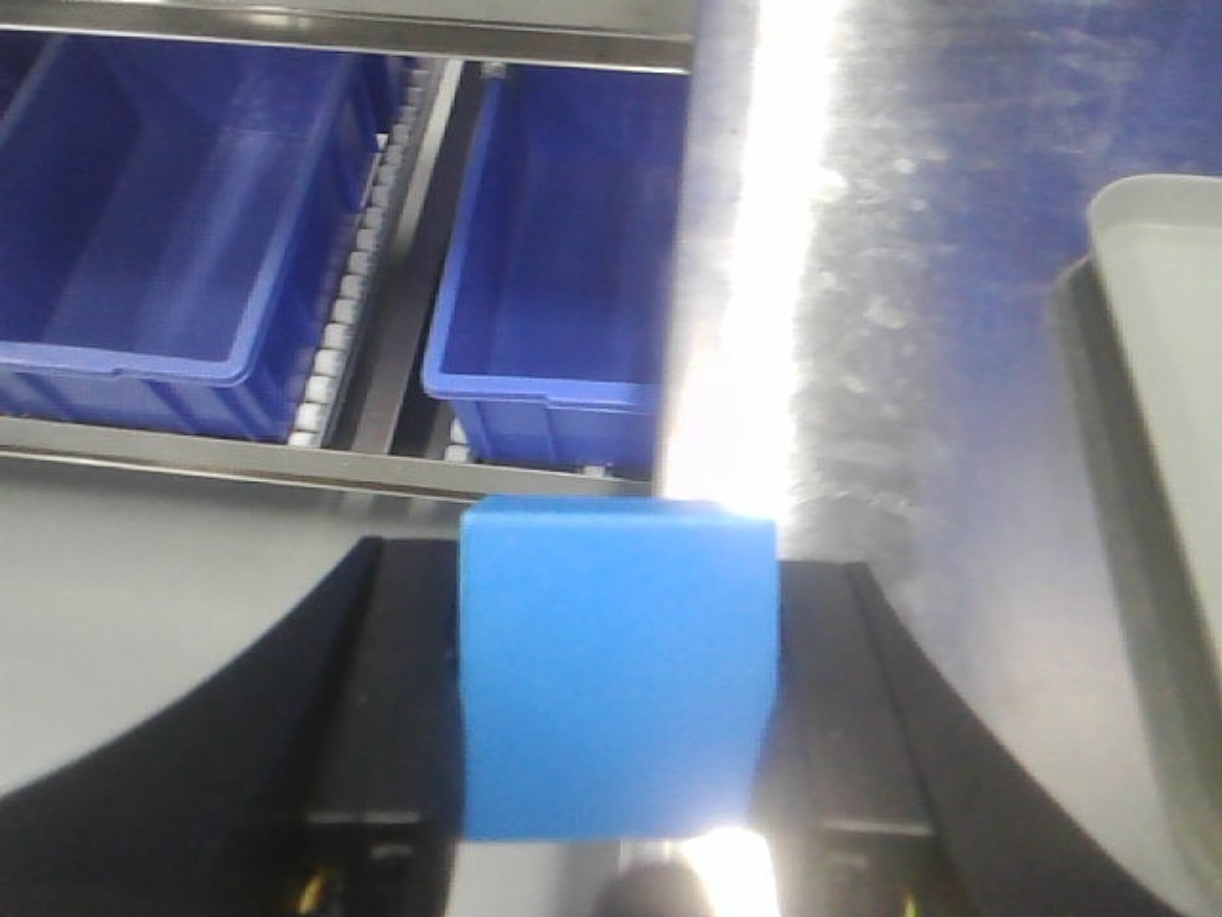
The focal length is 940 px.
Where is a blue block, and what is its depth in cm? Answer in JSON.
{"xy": [615, 667], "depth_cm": 10.0}
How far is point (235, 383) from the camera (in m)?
0.762
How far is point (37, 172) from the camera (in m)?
0.941
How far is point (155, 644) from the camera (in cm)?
104.7
